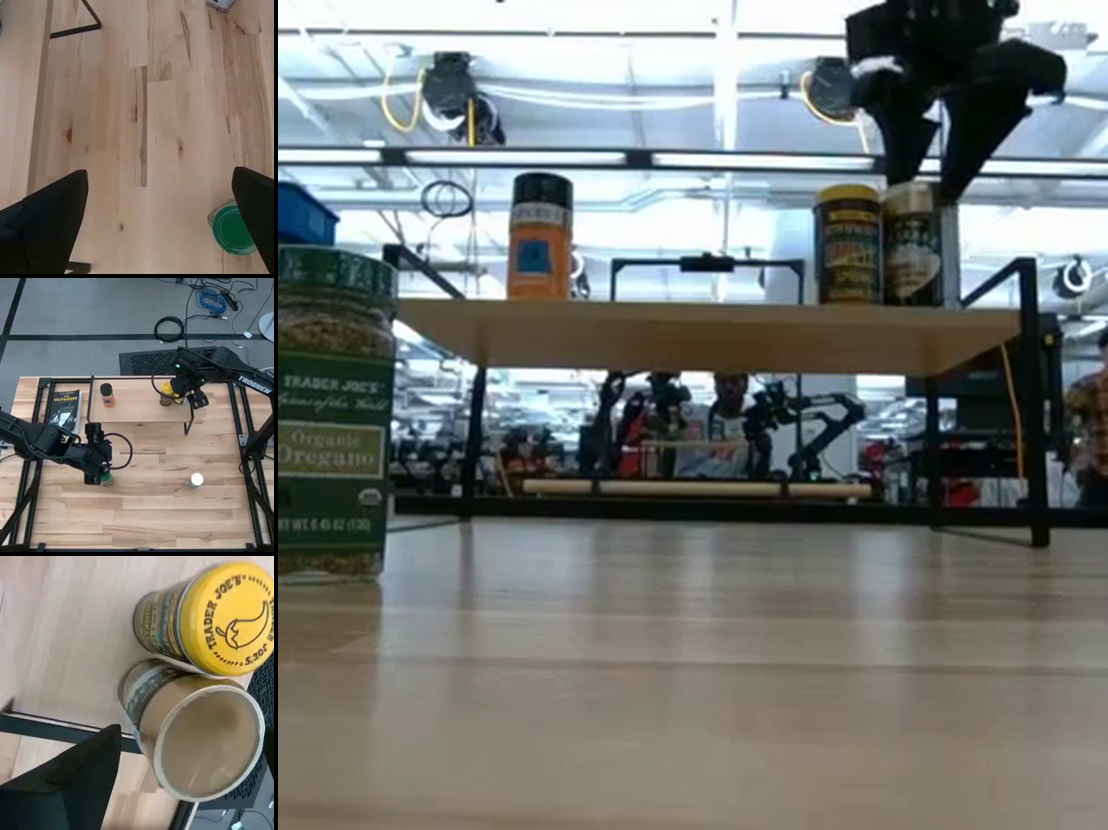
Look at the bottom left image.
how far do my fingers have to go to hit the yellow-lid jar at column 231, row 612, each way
1 cm right; 5 cm up; 1 cm forward
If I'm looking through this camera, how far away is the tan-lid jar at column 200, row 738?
around 12 cm
